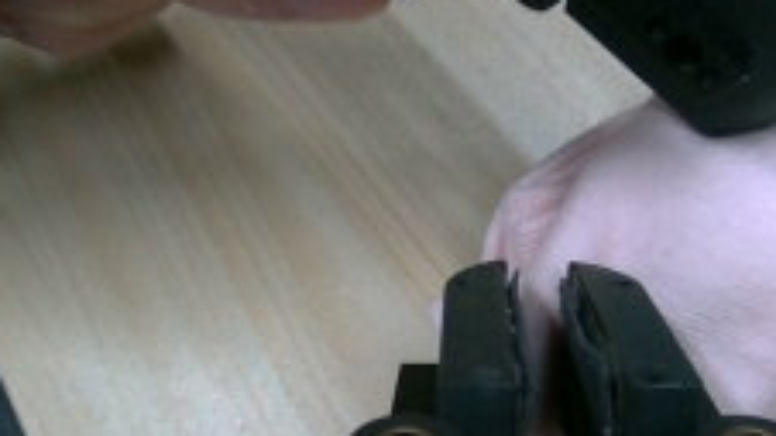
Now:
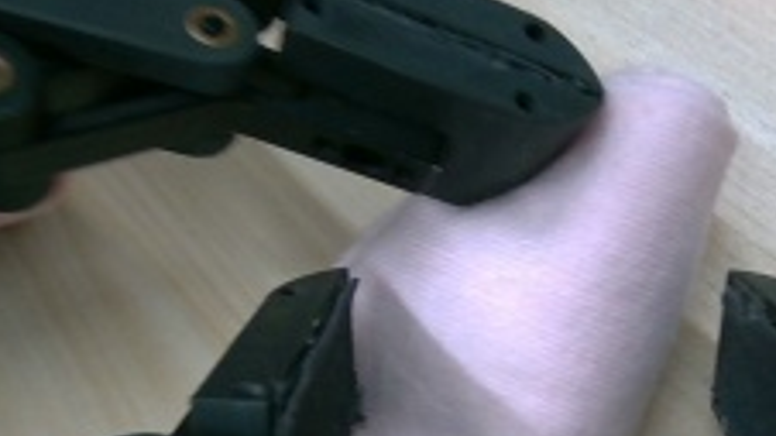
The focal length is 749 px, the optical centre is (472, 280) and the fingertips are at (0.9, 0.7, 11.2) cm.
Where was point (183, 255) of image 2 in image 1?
[332, 139]
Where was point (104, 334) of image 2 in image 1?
[237, 198]
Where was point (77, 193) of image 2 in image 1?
[203, 45]
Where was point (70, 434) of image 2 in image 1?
[189, 289]
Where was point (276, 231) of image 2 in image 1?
[433, 131]
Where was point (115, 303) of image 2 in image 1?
[252, 171]
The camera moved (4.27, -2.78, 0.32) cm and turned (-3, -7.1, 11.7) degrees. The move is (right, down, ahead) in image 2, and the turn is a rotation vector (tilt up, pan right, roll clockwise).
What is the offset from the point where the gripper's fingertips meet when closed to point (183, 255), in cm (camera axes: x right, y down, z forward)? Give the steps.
Same point in image 1: (332, 139)
Lens distortion: small
Without the rotation = (332, 139) rotated by (3, 7.1, -11.7) degrees = (395, 123)
Disparity in x = 395 - 183 = 212 px
Pixels from centre = 395 - 472 = -77 px
Depth = (focal length * move right - pixels from centre * move ahead) / disparity = (749 * 4.27 - (-77) * 0.32) / 212 = (3198.23 - (-24.64)) / 212 = 3222.87 / 212 = 15.2 cm
Right of the camera = (x - centre x) * depth / focal length = (183 - 472) * 15.2 / 749 = -5.9 cm
Down from the camera = (y - centre y) * depth / focal length = (255 - 280) * 15.2 / 749 = -0.5 cm
Offset = (right, down, depth) - fingertips = (-5.9, -0.5, 15.2) - (0.9, 0.7, 11.2) = (-6.8, -1.2, 4.0) cm
Between the fingers? no
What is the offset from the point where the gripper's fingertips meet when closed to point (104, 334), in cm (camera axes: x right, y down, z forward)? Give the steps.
Same point in image 1: (237, 198)
Lens distortion: small
Without the rotation = (237, 198) rotated by (3, 7.1, -11.7) degrees = (319, 200)
Disparity in x = 319 - 104 = 215 px
Pixels from centre = 319 - 472 = -153 px
Depth = (focal length * move right - pixels from centre * move ahead) / disparity = (749 * 4.27 - (-153) * 0.32) / 215 = (3198.23 - (-48.96)) / 215 = 3247.19 / 215 = 15.1 cm
Right of the camera = (x - centre x) * depth / focal length = (104 - 472) * 15.1 / 749 = -7.4 cm
Down from the camera = (y - centre y) * depth / focal length = (334 - 280) * 15.1 / 749 = 1.1 cm
Offset = (right, down, depth) - fingertips = (-7.4, 1.1, 15.1) - (0.9, 0.7, 11.2) = (-8.3, 0.4, 3.9) cm
Between the fingers? no
